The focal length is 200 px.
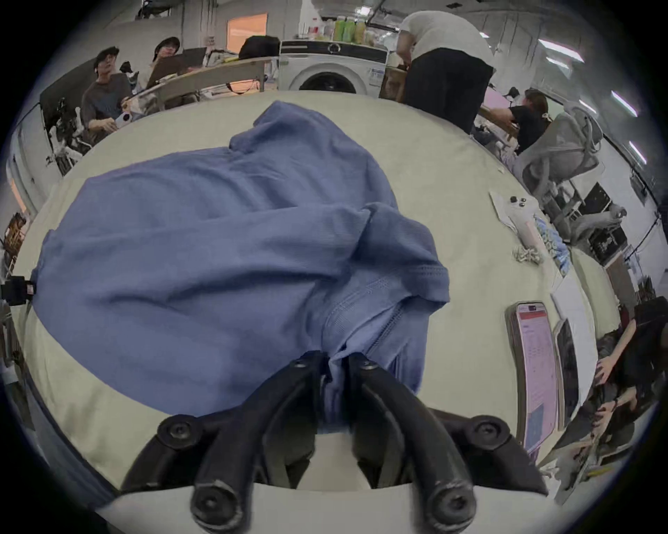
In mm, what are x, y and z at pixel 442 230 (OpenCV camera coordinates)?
(113, -38, 183)

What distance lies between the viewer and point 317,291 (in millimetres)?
126

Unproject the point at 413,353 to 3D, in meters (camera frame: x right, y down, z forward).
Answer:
(0.049, 0.053, 0.109)

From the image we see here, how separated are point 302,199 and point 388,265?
0.284ft

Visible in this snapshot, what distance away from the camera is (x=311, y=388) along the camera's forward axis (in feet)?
0.24

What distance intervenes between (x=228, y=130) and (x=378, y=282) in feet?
1.20

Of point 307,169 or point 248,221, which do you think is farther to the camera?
point 307,169

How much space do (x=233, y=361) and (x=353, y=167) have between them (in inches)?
7.86

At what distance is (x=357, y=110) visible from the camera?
408mm

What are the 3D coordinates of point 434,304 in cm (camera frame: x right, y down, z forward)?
(6.8, 2.6, 12.3)

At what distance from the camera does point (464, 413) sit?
0.10 metres

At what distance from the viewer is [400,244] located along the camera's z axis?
12.0 centimetres

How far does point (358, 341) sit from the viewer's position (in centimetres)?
10.8

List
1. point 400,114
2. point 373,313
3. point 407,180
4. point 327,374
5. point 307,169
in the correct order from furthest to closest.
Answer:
point 400,114, point 407,180, point 307,169, point 373,313, point 327,374

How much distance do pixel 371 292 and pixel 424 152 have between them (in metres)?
0.31

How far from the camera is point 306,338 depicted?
111 mm

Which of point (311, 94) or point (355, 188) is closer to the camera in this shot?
point (355, 188)

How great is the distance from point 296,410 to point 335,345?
45 millimetres

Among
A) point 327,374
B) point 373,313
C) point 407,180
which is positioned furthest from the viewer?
point 407,180

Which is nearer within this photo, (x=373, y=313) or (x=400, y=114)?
(x=373, y=313)

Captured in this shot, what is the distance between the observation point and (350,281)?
12.7cm

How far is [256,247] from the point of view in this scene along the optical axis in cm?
12.0

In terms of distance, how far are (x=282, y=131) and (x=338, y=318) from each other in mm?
216
